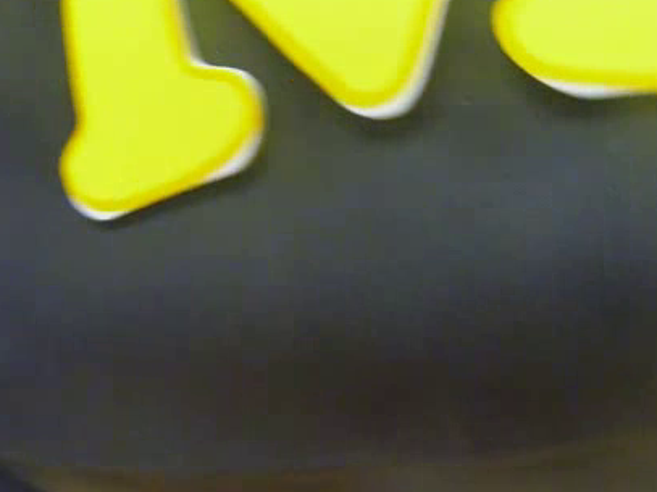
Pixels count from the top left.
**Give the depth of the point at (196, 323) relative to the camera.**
257 millimeters.

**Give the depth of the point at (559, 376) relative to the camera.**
213 millimeters.

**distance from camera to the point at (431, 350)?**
224 millimeters.

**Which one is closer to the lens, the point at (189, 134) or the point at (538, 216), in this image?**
The point at (538, 216).

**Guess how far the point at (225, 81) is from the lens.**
198 millimeters.

